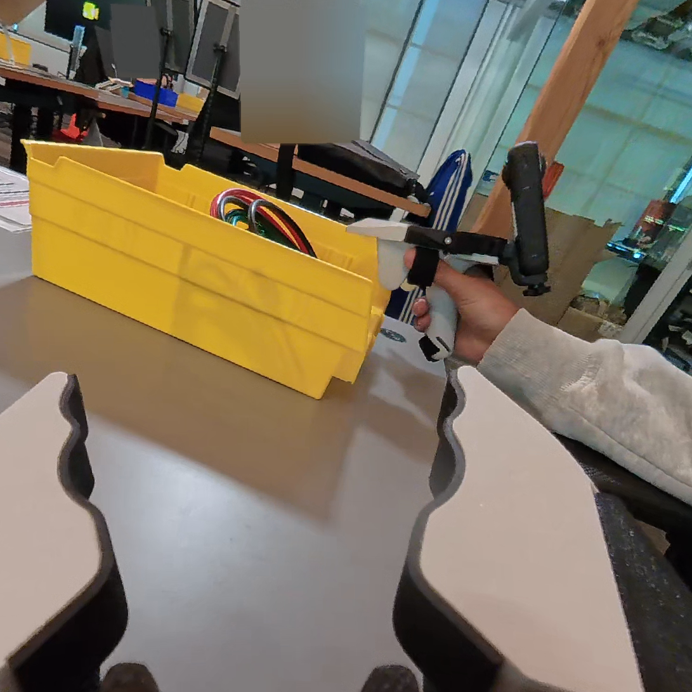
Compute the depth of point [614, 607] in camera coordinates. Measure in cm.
7.0 cm
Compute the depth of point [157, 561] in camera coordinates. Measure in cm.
19.9 cm
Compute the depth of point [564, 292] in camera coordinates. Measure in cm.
452.5 cm
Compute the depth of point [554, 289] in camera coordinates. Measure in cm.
446.7 cm
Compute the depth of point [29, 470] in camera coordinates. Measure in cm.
8.1 cm
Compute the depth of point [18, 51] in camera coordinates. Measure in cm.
243.5 cm
